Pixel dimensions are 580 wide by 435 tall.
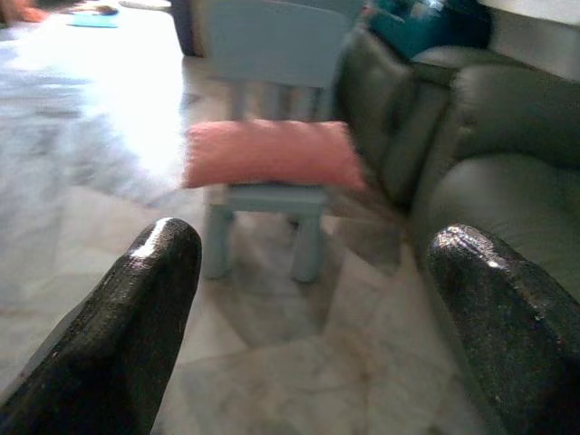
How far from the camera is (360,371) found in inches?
34.73

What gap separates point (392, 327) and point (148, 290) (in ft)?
3.288

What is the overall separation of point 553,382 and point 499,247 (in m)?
0.030

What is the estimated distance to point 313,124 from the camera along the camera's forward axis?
100.6 centimetres

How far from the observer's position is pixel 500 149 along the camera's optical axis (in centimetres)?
84.2

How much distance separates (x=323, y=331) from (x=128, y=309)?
0.936 m

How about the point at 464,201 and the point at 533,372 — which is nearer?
the point at 533,372

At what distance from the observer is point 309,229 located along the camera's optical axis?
0.952 metres

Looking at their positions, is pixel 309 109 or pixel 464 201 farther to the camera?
pixel 309 109

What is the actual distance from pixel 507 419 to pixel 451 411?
932 mm

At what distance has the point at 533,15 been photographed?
0.889m

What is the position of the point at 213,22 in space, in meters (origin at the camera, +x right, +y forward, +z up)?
(-0.196, 0.892, 0.469)

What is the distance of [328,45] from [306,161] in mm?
320

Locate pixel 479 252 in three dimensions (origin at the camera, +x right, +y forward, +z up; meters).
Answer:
(0.043, 0.084, -0.009)

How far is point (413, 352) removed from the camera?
0.933 meters

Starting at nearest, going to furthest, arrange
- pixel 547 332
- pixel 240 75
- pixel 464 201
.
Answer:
pixel 547 332 < pixel 464 201 < pixel 240 75

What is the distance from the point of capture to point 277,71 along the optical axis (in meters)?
0.968

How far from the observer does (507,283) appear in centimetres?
7.3

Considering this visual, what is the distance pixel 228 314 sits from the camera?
95.0cm

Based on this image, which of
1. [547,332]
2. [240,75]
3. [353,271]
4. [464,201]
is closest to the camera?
[547,332]

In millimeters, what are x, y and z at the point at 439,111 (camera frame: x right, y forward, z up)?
(411, 1032, 289)

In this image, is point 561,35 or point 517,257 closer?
point 517,257

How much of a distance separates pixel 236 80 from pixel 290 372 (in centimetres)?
75.4
